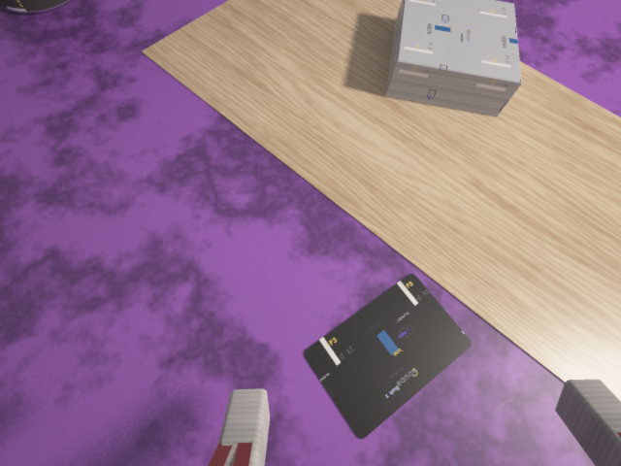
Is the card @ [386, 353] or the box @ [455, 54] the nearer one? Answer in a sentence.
When the card @ [386, 353] and the box @ [455, 54] are compared by distance to the camera, the closer is the card.
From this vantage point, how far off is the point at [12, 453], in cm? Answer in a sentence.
Seen from the camera, the point at [12, 453] lies at a depth of 17.4 cm.
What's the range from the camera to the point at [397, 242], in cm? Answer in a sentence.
The point at [397, 242] has a depth from the camera of 23.3 cm.
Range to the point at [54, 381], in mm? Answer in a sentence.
The point at [54, 381] is at a depth of 189 mm.
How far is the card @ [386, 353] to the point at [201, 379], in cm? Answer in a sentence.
The direct distance between the card @ [386, 353] and the point at [201, 379] works out to 10.5 cm.
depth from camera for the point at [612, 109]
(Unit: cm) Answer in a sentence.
In camera coordinates, the point at [612, 109] has a depth of 29.7 cm.
